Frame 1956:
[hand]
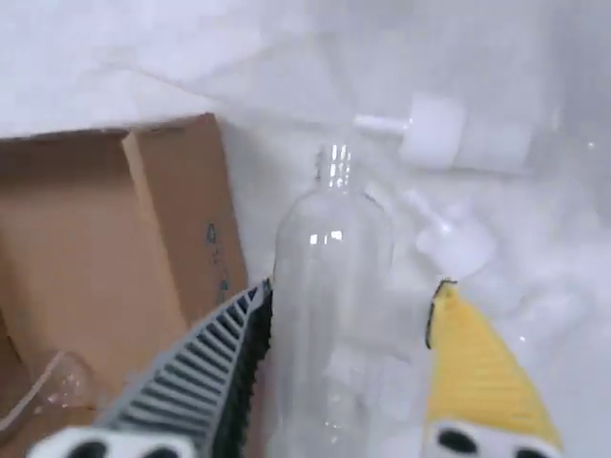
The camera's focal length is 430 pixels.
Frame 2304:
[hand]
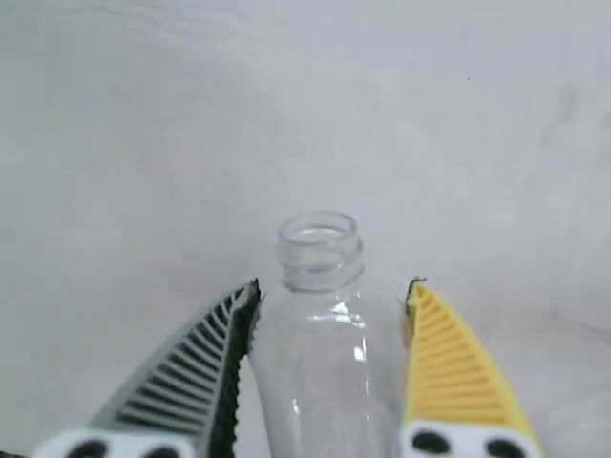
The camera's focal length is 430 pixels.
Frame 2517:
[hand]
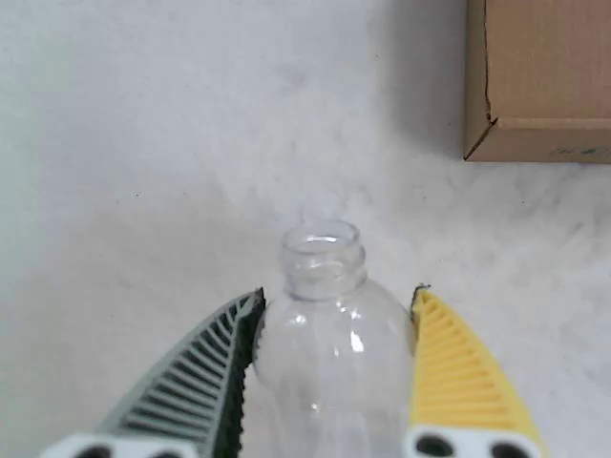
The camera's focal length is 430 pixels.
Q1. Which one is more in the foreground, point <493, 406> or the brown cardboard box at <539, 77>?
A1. Point <493, 406>

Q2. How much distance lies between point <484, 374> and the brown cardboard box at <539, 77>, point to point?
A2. 4.9 inches

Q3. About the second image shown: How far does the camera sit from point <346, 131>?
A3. 8.1 inches

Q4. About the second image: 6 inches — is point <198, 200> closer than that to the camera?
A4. No

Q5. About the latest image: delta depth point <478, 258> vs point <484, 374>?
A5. 4.4 inches

